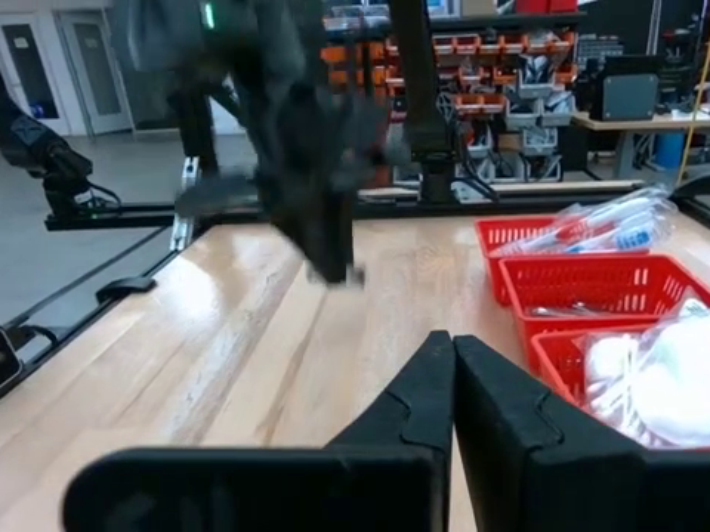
depth from camera for the spot at pixel column 132, row 287
(A) 92.1 cm (B) 149.9 cm (C) 243.9 cm (D) 56.6 cm
D
depth from camera for the spot at pixel column 225, row 324
(A) 75.9 cm (B) 30.7 cm (C) 119.3 cm (D) 48.3 cm
D
depth from camera for the spot at pixel column 228, row 373
(A) 19.9 cm (B) 82.7 cm (C) 40.5 cm (D) 168.7 cm
C
depth from camera for the spot at pixel column 153, row 215
(A) 162.2 cm (B) 80.2 cm (C) 39.7 cm
B
